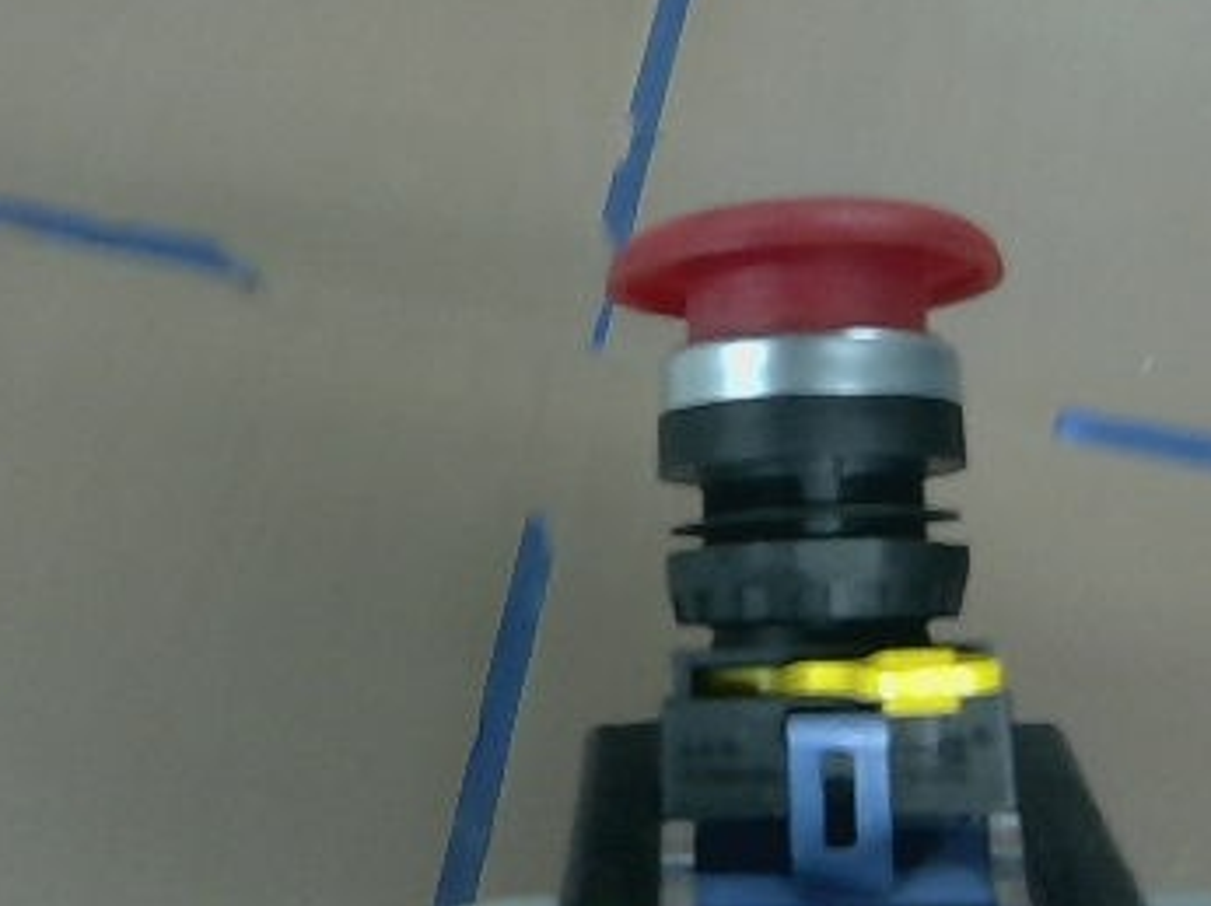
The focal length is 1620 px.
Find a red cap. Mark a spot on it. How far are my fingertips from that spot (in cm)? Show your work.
Where the fingertips would meet: at (821, 826), depth ≈ 16.0 cm
Red cap: at (799, 264), depth ≈ 14.6 cm
Ahead = object depth − fingertip depth = 14.6 − 16.0 = -1.4 cm
Right of the fingertips ≈ -0.3 cm
Down from the fingertips ≈ -5.6 cm
Total distance = √(ahead² + right² + down²) = √((-1.4)² + (-0.3)² + (-5.6)²) = 5.8 cm
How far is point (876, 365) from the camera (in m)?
0.14
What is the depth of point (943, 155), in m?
0.50
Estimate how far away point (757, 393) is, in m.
0.14
